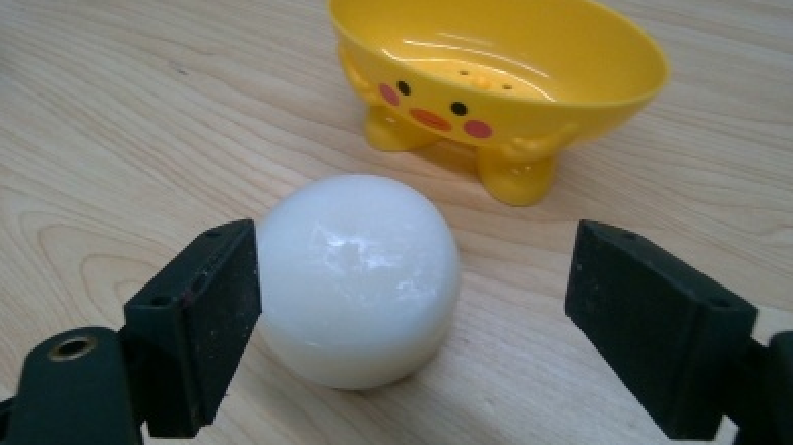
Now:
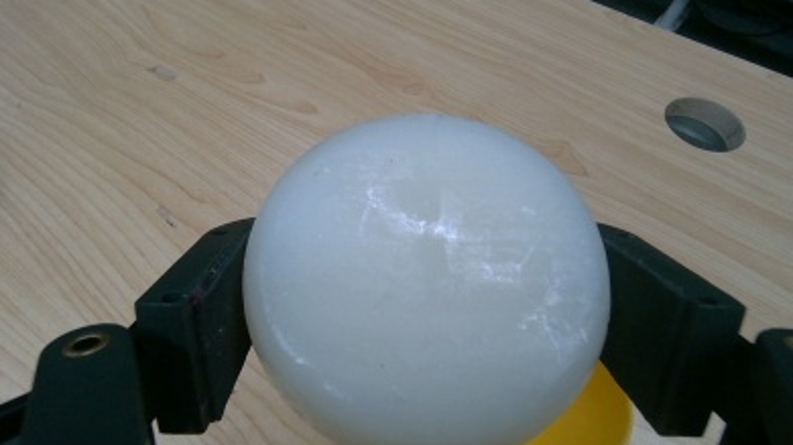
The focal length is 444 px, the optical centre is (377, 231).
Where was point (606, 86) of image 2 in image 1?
out of view
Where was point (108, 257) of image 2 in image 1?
[122, 101]
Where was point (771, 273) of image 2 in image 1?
[783, 44]
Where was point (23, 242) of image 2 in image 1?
[36, 101]
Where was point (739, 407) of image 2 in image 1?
on the gripper
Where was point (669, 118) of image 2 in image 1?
out of view
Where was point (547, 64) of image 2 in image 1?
out of view
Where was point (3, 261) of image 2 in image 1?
[17, 115]
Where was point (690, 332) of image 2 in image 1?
on the gripper
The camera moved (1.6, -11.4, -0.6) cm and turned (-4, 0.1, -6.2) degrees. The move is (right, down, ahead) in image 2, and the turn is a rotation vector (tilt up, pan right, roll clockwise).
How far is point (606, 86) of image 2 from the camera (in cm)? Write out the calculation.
Match in image 1: out of view, so can't triangulate
Depth by eye ≈ 30.8 cm
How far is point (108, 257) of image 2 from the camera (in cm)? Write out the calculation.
Match in image 1: (122, 101)
Lens distortion: small
Corrected for the turn = (122, 101) rotated by (4, -0.1, 6.2) degrees = (132, 39)
Parallax in y = 39 - 257 = -218 px
Pixels from centre = 39 - 231 = -192 px
Depth = (focal length × move down - pixels from centre × move ahead) / parallax = (444 × (-11.4) - (-192) × (-0.6)) / (-218) = (-5061.6 - 115.2) / (-218) = -5176.8 / (-218) = 23.7 cm
